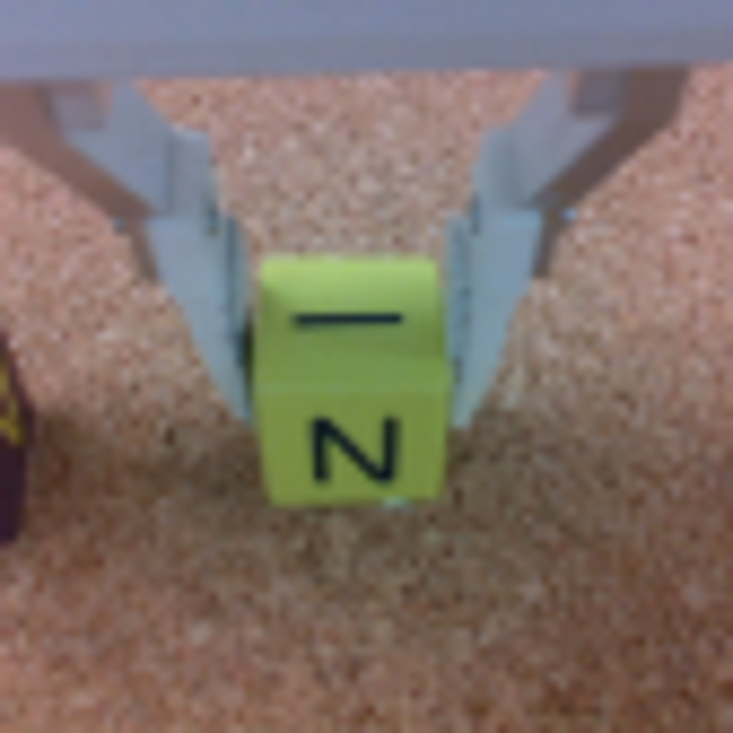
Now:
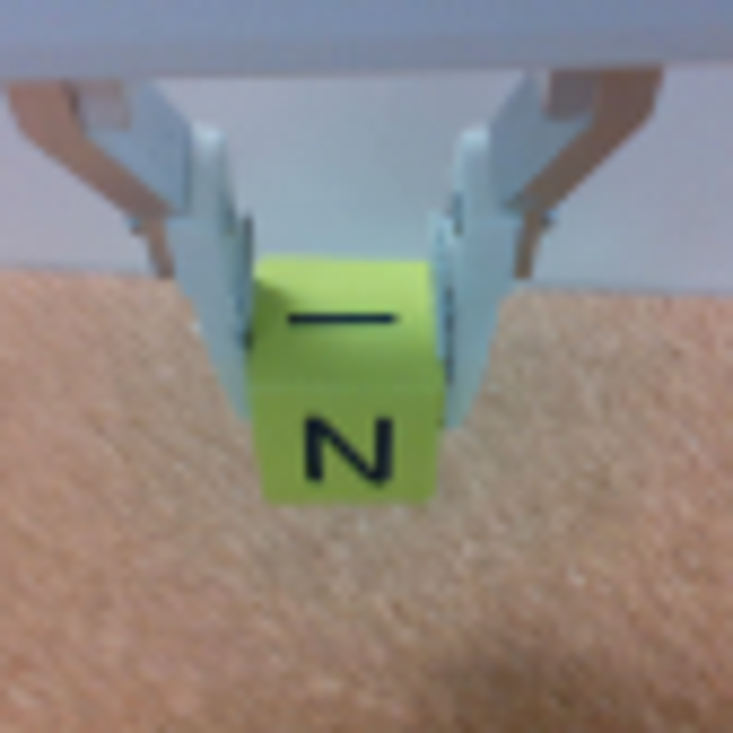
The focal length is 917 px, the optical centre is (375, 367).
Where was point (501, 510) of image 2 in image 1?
[421, 158]
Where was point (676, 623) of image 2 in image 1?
[601, 274]
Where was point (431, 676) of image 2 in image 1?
hidden
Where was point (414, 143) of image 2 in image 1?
out of view
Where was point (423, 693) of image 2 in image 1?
hidden
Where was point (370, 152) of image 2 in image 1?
out of view
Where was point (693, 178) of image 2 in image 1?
out of view
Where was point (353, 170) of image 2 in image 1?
out of view
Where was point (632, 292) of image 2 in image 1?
out of view
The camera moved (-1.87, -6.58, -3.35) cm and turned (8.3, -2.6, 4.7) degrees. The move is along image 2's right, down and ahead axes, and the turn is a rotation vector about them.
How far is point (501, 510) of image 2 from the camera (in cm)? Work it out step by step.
Same point in image 1: (421, 158)
Lens distortion: small
Without the rotation = (421, 158) rotated by (-8.3, 2.6, -4.7) degrees = (450, 289)
Parallax in y = 289 − 510 = -221 px
Pixels from centre = 289 − 367 = -78 px
Depth = (focal length × move down − pixels from centre × move ahead) / parallax = (917 × (-6.58) − (-78) × (-3.35)) / (-221) = (-6033.86 − 261.3) / (-221) = -6295.16 / (-221) = 28.5 cm
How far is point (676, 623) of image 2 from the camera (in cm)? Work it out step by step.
Same point in image 1: (601, 274)
Lens distortion: small
Without the rotation = (601, 274) rotated by (-8.3, 2.6, -4.7) degrees = (641, 387)
Parallax in y = 387 − 623 = -236 px
Pixels from centre = 387 − 367 = 20 px
Depth = (focal length × move down − pixels from centre × move ahead) / parallax = (917 × (-6.58) − 20 × (-3.35)) / (-236) = (-6033.86 − (-67)) / (-236) = -5966.86 / (-236) = 25.3 cm
